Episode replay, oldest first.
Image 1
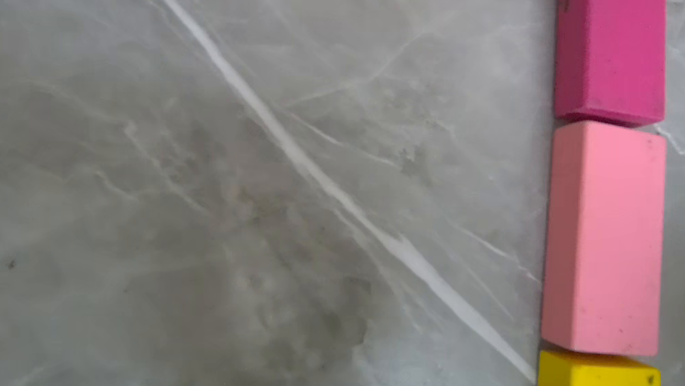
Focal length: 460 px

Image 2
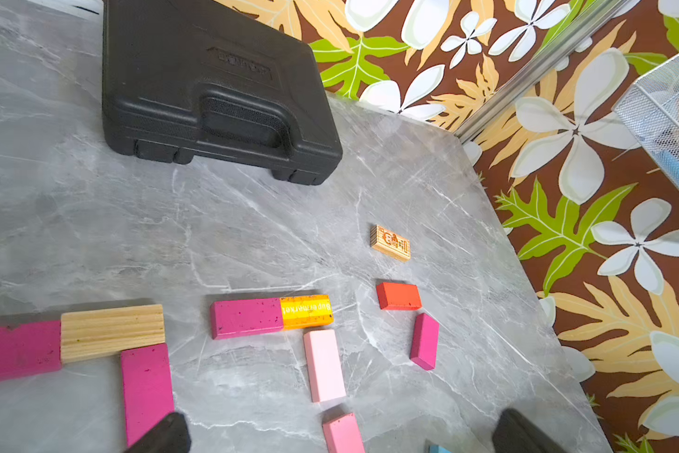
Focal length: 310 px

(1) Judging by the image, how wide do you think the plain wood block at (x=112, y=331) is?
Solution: 3.0 cm.
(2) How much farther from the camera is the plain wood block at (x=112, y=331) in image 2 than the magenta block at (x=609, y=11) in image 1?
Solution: 8.3 cm.
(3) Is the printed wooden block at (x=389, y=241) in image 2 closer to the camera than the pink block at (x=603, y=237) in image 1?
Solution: No.
